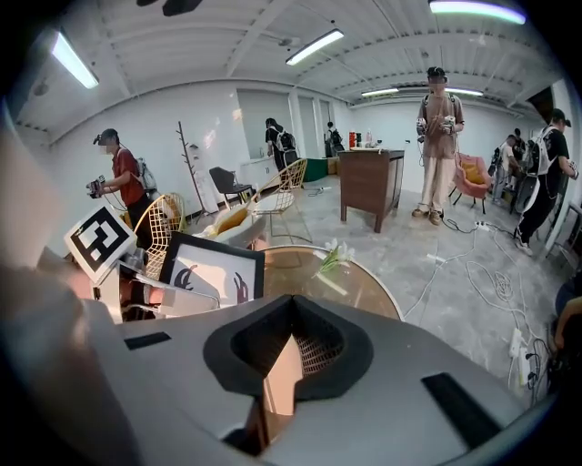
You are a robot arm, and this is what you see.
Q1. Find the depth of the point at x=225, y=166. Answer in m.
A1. 2.772 m

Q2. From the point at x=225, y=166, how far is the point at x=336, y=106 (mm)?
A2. 4631 mm

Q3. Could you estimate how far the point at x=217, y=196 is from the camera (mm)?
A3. 2819 mm

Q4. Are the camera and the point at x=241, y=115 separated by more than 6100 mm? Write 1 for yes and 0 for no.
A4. 0

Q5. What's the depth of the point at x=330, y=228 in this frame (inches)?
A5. 55.9 in

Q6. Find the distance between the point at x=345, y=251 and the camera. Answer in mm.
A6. 387 mm

